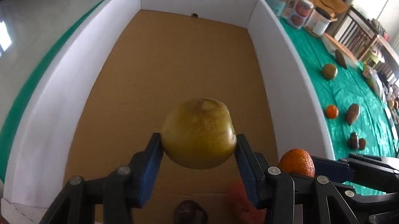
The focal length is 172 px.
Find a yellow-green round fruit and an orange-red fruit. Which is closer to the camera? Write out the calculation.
Yellow-green round fruit: at (198, 133), depth ≈ 9.2 cm
Orange-red fruit: at (246, 208), depth ≈ 13.4 cm
Comparison: 9.2 < 13.4
Answer: yellow-green round fruit
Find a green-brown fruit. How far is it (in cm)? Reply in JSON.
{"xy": [330, 71], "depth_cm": 36.7}
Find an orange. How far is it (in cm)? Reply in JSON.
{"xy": [297, 162], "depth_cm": 9.4}
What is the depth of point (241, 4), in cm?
36.3
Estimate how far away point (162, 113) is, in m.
0.230
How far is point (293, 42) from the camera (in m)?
0.454
